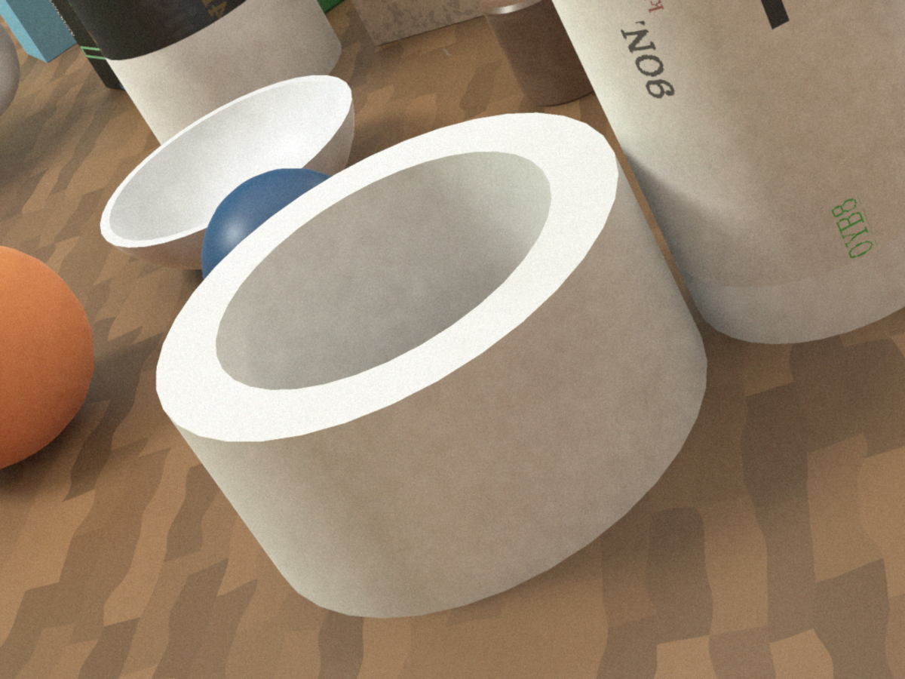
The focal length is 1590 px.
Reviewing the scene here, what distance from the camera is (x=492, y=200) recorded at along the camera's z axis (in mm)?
350

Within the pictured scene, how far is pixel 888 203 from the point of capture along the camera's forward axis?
0.993 feet

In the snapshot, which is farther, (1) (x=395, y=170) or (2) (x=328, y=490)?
(1) (x=395, y=170)

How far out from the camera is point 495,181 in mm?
345

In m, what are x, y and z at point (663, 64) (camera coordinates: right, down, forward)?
(0.038, -0.050, 0.288)

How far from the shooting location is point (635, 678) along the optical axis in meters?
0.268

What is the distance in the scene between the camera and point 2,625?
0.373 meters

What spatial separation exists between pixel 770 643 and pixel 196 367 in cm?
12.8

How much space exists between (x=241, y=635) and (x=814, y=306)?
0.134 metres

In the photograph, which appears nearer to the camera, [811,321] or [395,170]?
[811,321]

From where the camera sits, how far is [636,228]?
0.307 meters

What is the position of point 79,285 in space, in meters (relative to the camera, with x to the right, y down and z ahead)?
(-0.121, -0.017, 0.515)

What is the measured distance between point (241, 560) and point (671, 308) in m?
0.111

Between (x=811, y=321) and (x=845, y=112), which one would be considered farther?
(x=811, y=321)

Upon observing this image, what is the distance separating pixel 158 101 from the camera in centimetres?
55.3

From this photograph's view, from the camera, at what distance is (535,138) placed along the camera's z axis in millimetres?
334

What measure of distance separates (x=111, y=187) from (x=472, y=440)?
325 mm

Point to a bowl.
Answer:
(225, 162)
